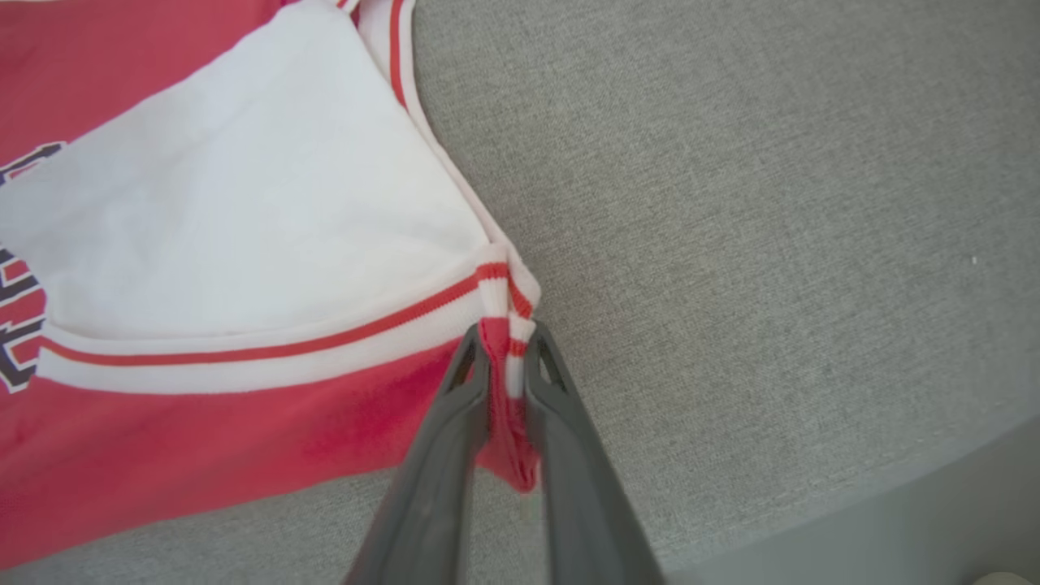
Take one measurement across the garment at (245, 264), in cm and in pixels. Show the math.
True size ~ 16.0 cm
Endpoints: (215, 59), (279, 492)
Apparent size = sqrt((279 - 215)**2 + (492 - 59)**2) = 438 px
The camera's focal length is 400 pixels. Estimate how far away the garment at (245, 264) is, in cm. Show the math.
Depth = focal length * true size / apparent size = 400 * 16.0 / 438 = 14.6 cm
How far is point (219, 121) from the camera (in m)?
0.14
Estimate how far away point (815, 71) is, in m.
0.13
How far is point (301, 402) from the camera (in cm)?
13.4
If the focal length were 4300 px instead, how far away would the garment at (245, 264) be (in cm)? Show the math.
Depth = focal length * true size / apparent size = 4300 * 16.0 / 438 = 157.1 cm
